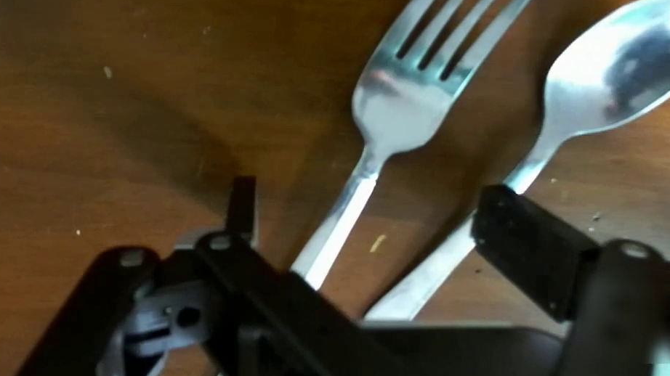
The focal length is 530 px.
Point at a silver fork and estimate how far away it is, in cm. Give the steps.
Position in the image: (409, 88)
Edges: (363, 71), (439, 125)
Size in pixels = sqrt((439 - 363)^2 + (125 - 71)^2) = 93 px
Actual size ≈ 2.8 cm
Depth = focal length * actual size / size in pixels = 530 * 2.8 / 93 = 16.0 cm
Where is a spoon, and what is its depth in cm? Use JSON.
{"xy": [635, 59], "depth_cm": 15.2}
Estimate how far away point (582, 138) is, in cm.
16.2
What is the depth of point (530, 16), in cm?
15.2
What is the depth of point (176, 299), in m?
0.113
